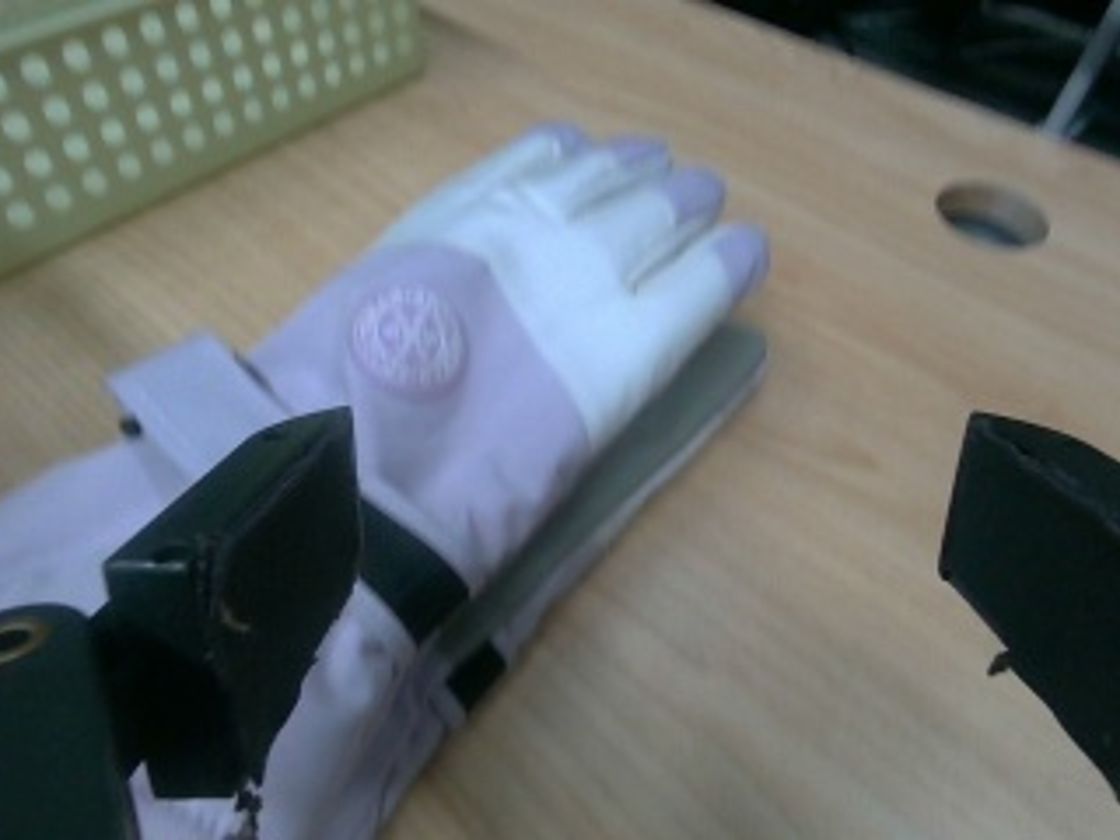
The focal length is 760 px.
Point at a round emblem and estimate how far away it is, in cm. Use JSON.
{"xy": [404, 327], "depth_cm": 18.6}
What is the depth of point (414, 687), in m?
0.176
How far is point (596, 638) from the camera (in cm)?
21.5
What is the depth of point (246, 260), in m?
0.309
